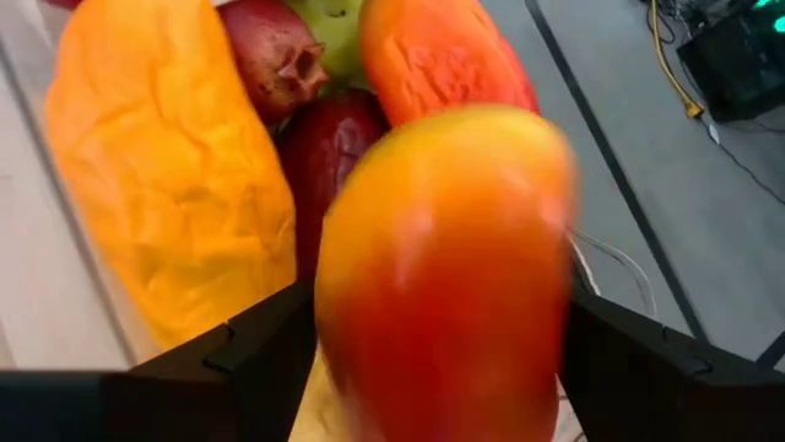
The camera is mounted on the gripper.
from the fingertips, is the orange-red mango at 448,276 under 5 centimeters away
Yes.
